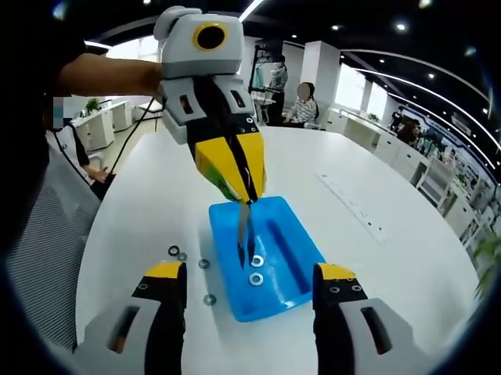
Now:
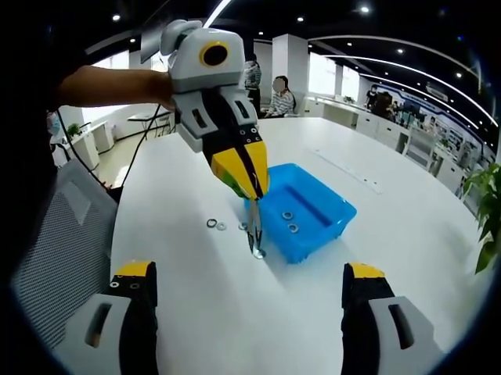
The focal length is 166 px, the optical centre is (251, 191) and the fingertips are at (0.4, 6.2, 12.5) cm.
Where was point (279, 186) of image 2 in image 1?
[261, 220]
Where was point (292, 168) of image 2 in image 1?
[279, 203]
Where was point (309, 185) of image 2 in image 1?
[292, 228]
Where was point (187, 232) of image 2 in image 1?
[154, 251]
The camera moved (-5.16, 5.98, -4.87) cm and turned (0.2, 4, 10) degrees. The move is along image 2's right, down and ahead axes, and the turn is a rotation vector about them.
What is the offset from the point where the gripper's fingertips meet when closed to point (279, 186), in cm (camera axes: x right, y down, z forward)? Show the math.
In image 1: (261, 220)
Lens distortion: small
With the camera's turn undone = (261, 220) rotated by (-0.2, -4, -10) degrees = (254, 219)
Parallax in y = 219 − 186 = 33 px
Pixels from centre = 219 − 191 = 28 px
Depth = (focal length × move down − pixels from centre × move ahead) ÷ parallax = (166 × 5.98 − 28 × (-4.87)) ÷ 33 = (992.68 − (-136.36)) ÷ 33 = 1129.04 ÷ 33 = 34.2 cm
Right of the camera = (x − centre x) × depth ÷ focal length = (279 − 251) × 34.2 ÷ 166 = 5.8 cm
Down from the camera = (y − centre y) × depth ÷ focal length = (186 − 191) × 34.2 ÷ 166 = -1.0 cm
From the fingertips = (right, down, depth) − fingertips = (5.8, -1.0, 34.2) − (0.4, 6.2, 12.5) = (5.4, -7.2, 21.7) cm
Would the fingertips close on that exact spot? no
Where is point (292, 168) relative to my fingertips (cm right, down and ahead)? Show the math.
In image 1: (279, 203)
Lens distortion: small
With the camera's turn undone = (279, 203) rotated by (-0.2, -4, -10) degrees = (269, 199)
Parallax in y = 199 − 168 = 31 px
Pixels from centre = 199 − 191 = 8 px
Depth = (focal length × move down − pixels from centre × move ahead) ÷ parallax = (166 × 5.98 − 8 × (-4.87)) ÷ 31 = (992.68 − (-38.96)) ÷ 31 = 1031.64 ÷ 31 = 33.3 cm
Right of the camera ≈ 8.4 cm
Down from the camera ≈ -4.7 cm
From the fingertips = (right, down, depth) − fingertips = (8.4, -4.7, 33.3) − (0.4, 6.2, 12.5) = (8.0, -10.9, 20.8) cm
Would the fingertips close on that exact spot? no
